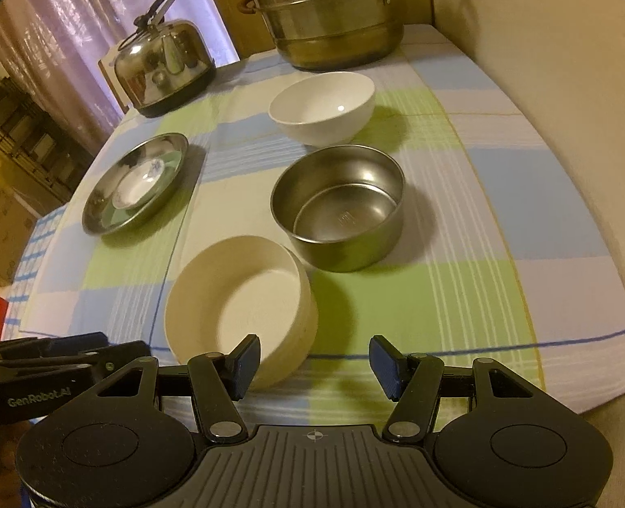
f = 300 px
**Estimate the depth separation of the small white flowered dish at (138, 185) relative to the white china bowl at (323, 107).**
7.5 centimeters

**Estimate the depth separation of the steel plate at (99, 206) relative to the cream bowl at (237, 300).**
15.4 centimeters

**Estimate the depth separation of the steel kettle at (165, 64) relative to the large steel pot at (336, 23).**
10.5 centimeters

